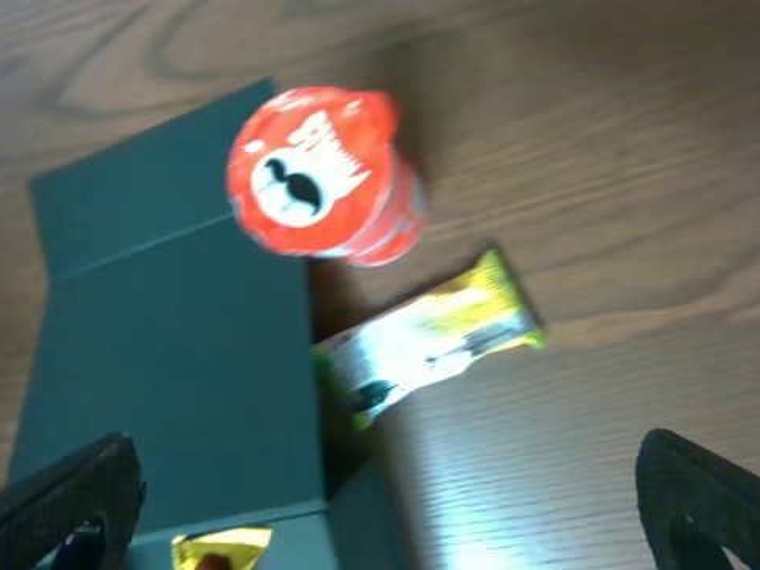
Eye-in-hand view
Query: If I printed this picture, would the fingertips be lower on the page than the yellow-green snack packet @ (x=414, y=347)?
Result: yes
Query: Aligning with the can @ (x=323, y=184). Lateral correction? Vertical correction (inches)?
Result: 1.0 inches to the left / 0.8 inches up
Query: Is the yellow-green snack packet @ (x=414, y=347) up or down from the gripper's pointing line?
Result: down
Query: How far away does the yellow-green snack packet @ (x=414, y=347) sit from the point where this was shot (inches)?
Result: 10.9 inches
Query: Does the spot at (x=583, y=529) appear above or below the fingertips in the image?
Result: below
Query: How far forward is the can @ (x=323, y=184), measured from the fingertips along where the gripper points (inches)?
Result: 5.5 inches
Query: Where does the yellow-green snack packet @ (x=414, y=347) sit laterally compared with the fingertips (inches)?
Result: 0.7 inches to the right
